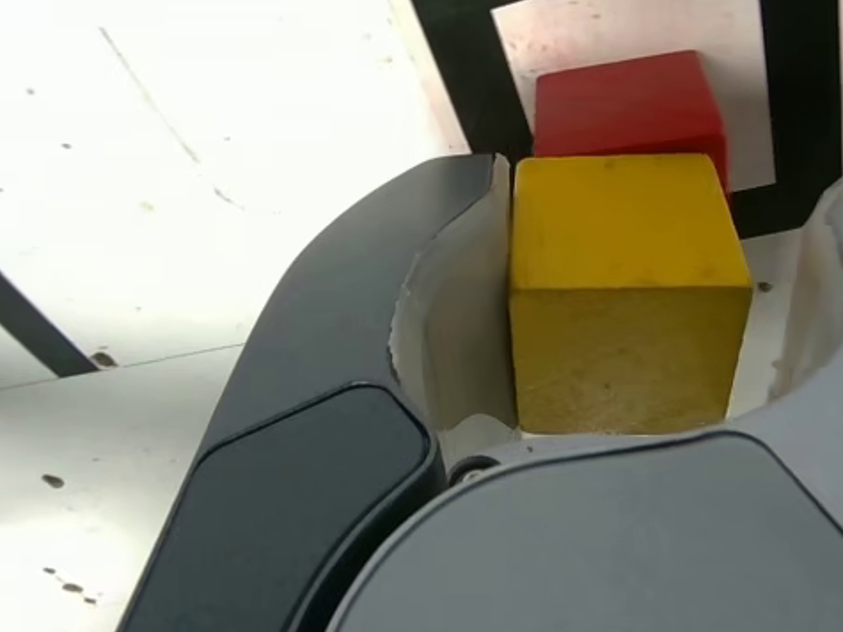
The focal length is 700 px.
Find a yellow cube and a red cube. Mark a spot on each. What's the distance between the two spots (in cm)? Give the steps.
Yellow cube: pixel (629, 290), depth ≈ 11.1 cm
Red cube: pixel (630, 112), depth ≈ 15.3 cm
Gap in the image plane ≈ 3.6 cm
Depth gap = 15.3 - 11.1 = 4.2 cm
Total distance = √(gap in the image plane² + depth gap²) = √(3.6² + 4.2²) = 5.5 cm
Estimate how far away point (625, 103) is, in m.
0.156
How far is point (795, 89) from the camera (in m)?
0.176
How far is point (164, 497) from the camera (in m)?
0.319
